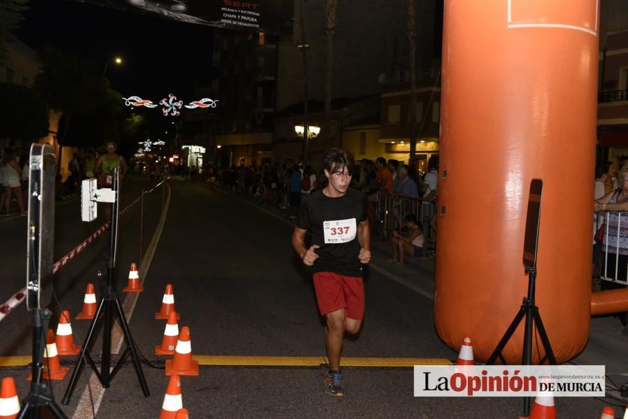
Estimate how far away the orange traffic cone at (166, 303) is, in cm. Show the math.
Edge pixels: (171, 283), (158, 319)
Actual size ≈ 40.7 cm
Apparent size = √((171 - 158)² + (319 - 283)²) = 38 px
Focal length ≈ 660 px
Distance = focal length · actual size / apparent size = 660 · 40.7 / 38 = 706.9 cm
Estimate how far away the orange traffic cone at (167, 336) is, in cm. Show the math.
Edge pixels: (175, 311), (162, 355)
Actual size ≈ 41.2 cm
Apparent size = √((175 - 162)² + (355 - 311)²) = 46 px
Distance = focal length · actual size / apparent size = 660 · 41.2 / 46 = 591.1 cm
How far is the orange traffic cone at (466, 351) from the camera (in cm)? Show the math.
Edge pixels: (465, 337), (465, 365)
Actual size ≈ 23.3 cm
Apparent size = 365 - 337 = 28 px
Distance = focal length · actual size / apparent size = 660 · 23.3 / 28 = 549.2 cm
